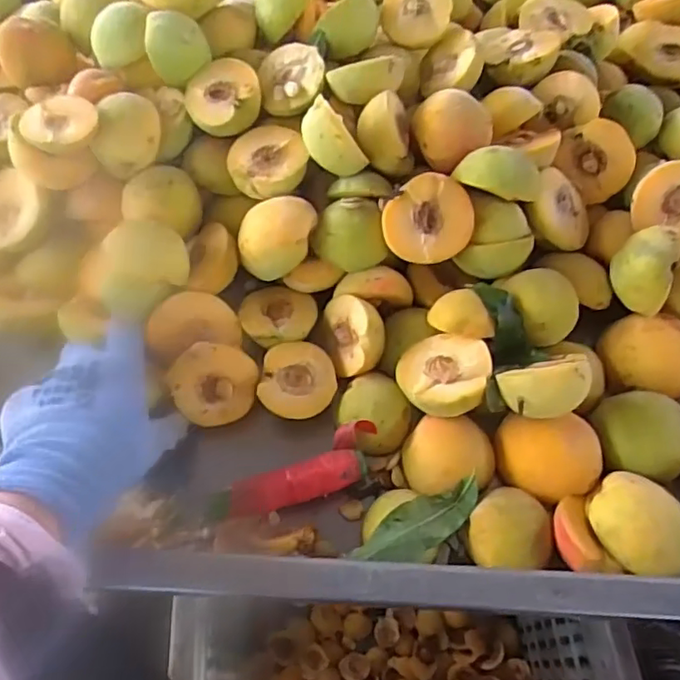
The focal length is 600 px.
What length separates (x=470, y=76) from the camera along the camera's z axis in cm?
48.7

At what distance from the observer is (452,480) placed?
0.392 meters

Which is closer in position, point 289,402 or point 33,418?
point 33,418

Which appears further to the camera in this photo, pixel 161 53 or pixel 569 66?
pixel 569 66

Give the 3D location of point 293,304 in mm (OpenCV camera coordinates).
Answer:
(-36, -27, 456)

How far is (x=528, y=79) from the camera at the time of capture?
0.516 metres

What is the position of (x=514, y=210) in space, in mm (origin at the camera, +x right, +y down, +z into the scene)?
(129, -96, 447)

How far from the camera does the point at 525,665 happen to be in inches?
27.49

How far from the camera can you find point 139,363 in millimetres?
384

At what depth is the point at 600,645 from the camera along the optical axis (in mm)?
513

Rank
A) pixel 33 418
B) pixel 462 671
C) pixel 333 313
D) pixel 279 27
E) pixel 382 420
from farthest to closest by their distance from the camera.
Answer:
pixel 462 671 > pixel 279 27 > pixel 333 313 > pixel 382 420 > pixel 33 418

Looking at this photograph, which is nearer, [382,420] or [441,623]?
[382,420]

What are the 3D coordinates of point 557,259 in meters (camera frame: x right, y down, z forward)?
(0.172, -0.064, 0.477)

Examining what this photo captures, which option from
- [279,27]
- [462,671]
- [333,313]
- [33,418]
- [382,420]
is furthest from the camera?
[462,671]

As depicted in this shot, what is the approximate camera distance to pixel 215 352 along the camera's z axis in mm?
422

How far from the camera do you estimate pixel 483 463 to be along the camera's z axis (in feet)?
1.293

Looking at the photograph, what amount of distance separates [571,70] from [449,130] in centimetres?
15.0

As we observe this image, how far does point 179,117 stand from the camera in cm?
46.1

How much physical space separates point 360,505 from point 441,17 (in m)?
0.397

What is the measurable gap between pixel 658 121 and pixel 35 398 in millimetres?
540

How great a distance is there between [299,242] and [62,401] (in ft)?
0.608

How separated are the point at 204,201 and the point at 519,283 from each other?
254 millimetres

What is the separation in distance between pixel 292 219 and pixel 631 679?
44.9 centimetres
